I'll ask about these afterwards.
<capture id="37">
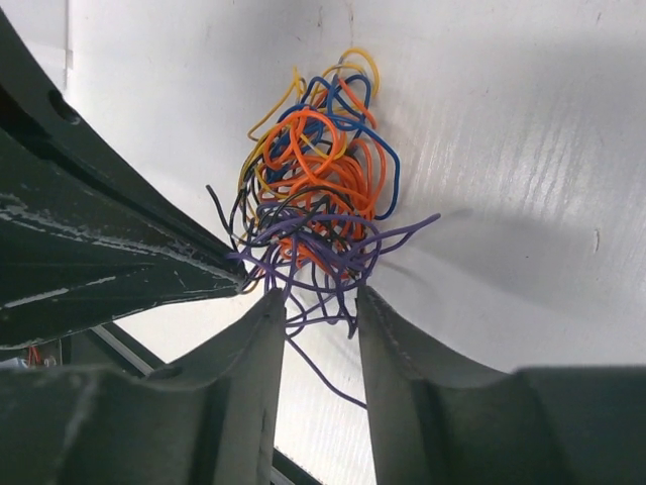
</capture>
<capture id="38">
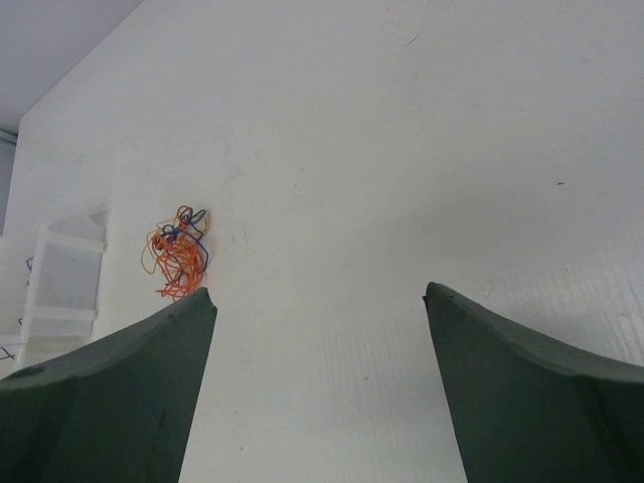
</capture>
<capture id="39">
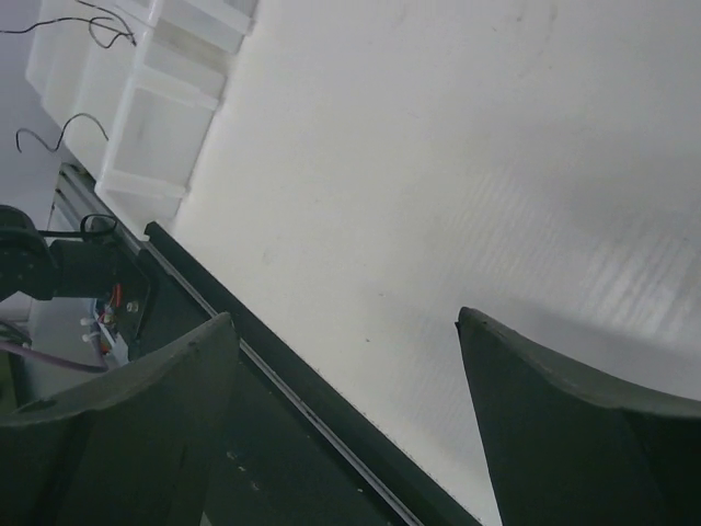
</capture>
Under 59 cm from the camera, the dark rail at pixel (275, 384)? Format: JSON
{"estimate": true}
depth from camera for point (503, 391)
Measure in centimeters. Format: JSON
{"estimate_cm": 10.8}
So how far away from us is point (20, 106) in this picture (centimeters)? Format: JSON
{"estimate_cm": 61.5}
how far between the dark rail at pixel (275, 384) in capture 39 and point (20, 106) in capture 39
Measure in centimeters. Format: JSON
{"estimate_cm": 61.5}
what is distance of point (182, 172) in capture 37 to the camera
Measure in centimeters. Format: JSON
{"estimate_cm": 24.8}
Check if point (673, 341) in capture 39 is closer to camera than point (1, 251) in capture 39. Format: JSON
{"estimate": true}
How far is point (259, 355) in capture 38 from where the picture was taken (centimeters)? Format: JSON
{"estimate_cm": 34.6}
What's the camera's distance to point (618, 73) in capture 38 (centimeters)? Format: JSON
{"estimate_cm": 24.0}
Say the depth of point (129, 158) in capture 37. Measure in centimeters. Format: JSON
{"estimate_cm": 28.2}
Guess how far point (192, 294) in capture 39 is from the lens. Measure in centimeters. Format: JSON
{"estimate_cm": 39.0}
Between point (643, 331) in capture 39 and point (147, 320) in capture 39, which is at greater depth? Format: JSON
{"estimate": "point (147, 320) in capture 39"}
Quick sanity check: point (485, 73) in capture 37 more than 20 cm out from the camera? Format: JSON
{"estimate": false}
